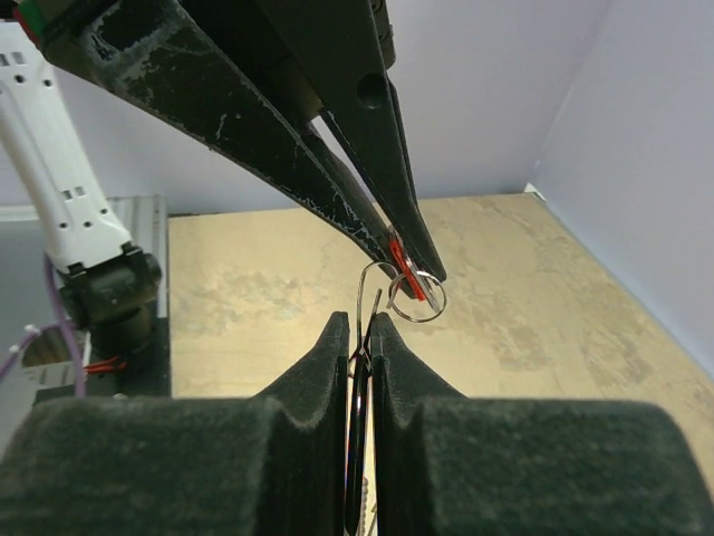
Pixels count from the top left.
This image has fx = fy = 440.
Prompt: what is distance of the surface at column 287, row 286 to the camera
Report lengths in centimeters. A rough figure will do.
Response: 63 centimeters

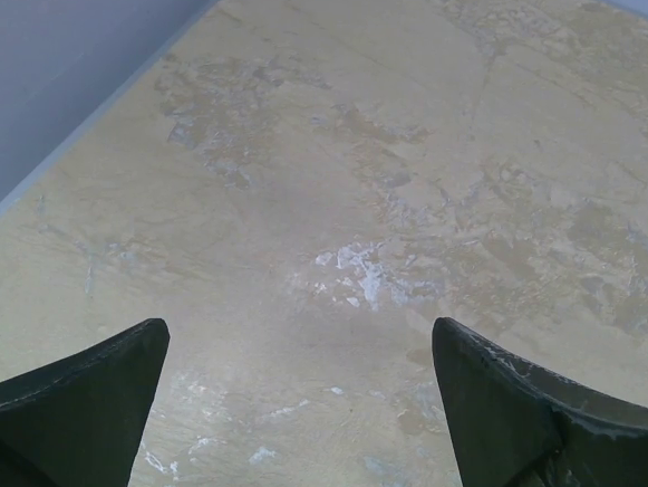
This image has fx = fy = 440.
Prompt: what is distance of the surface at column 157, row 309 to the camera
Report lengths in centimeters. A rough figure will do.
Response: 25 centimeters

